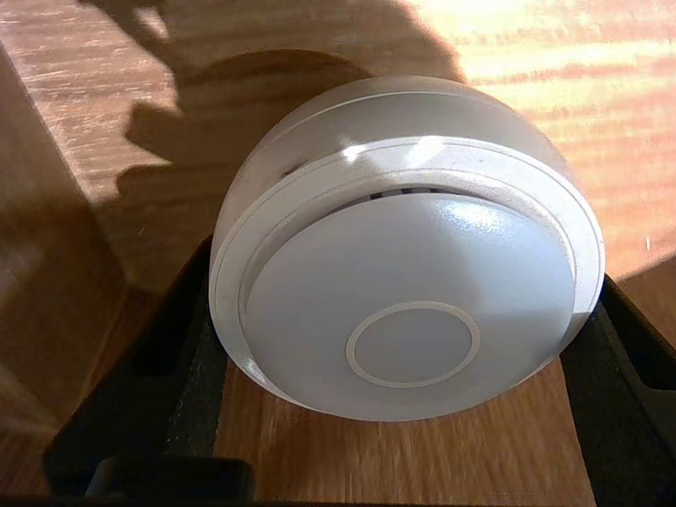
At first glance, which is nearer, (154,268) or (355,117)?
(355,117)

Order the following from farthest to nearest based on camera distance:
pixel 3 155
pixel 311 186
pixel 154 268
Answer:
pixel 154 268 → pixel 3 155 → pixel 311 186

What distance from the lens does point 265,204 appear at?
8.3 cm

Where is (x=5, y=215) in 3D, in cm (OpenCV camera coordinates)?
(-8.5, -1.0, 12.0)

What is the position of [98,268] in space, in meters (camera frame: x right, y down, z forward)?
(-0.082, 0.005, 0.160)

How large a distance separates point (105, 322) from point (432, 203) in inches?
5.14

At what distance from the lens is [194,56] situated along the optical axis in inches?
5.11

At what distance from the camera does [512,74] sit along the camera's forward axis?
13.7 cm

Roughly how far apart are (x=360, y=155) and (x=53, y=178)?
0.357 ft

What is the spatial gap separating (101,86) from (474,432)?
16.6 cm

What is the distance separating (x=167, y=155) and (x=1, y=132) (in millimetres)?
42

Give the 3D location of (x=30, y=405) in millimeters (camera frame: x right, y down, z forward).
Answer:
(-81, 40, 123)

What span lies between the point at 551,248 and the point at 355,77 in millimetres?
80

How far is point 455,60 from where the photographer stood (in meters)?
0.133

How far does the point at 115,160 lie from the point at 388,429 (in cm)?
13.1

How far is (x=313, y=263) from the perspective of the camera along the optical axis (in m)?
0.084

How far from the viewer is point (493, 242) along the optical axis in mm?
82

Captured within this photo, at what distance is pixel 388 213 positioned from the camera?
0.078 meters

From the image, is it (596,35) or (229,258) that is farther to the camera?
(596,35)

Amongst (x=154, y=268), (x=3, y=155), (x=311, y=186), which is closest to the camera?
(x=311, y=186)

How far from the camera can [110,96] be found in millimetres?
135

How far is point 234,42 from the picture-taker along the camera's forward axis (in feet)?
0.419
